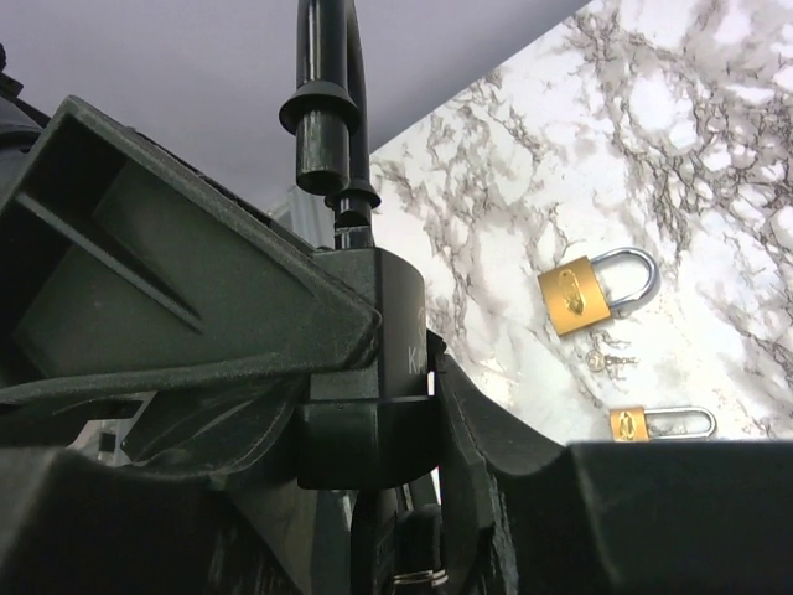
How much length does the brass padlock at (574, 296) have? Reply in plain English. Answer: Approximately 100 millimetres.
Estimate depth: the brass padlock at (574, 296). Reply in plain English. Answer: The camera is 447 millimetres from the brass padlock at (574, 296).
